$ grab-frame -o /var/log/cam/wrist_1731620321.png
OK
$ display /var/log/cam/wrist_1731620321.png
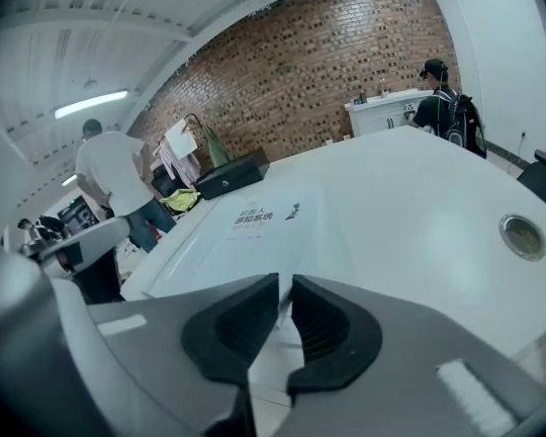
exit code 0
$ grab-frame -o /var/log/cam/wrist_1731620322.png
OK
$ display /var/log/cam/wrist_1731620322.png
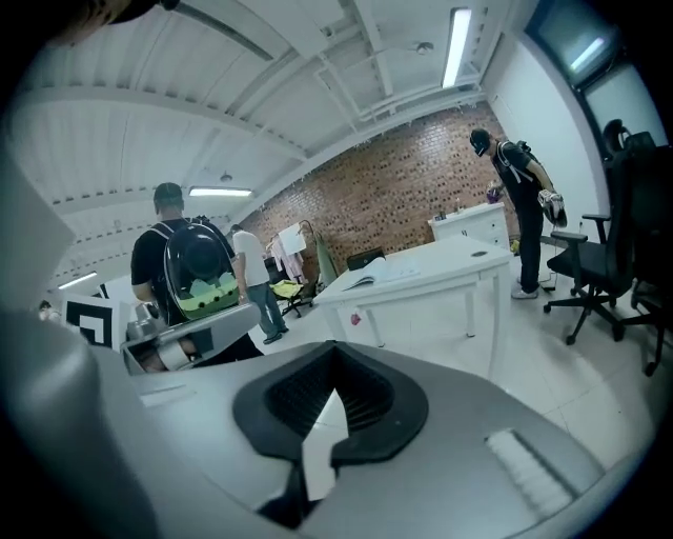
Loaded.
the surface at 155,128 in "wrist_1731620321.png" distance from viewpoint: 234cm
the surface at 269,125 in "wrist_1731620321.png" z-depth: 188cm
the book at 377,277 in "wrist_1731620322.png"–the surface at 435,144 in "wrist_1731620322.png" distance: 260cm
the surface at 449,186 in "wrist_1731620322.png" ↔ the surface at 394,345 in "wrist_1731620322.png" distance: 235cm
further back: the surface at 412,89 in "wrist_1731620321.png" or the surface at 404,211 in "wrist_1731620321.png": The surface at 412,89 in "wrist_1731620321.png"
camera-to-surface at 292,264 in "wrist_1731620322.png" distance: 299cm
